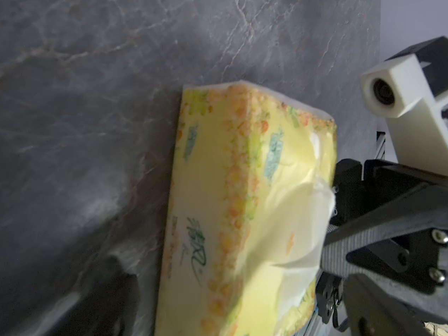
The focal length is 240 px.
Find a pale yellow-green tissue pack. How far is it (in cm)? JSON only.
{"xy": [251, 201], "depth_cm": 8.5}
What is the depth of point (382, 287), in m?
0.122
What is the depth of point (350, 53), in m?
0.293
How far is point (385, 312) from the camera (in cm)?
7.3
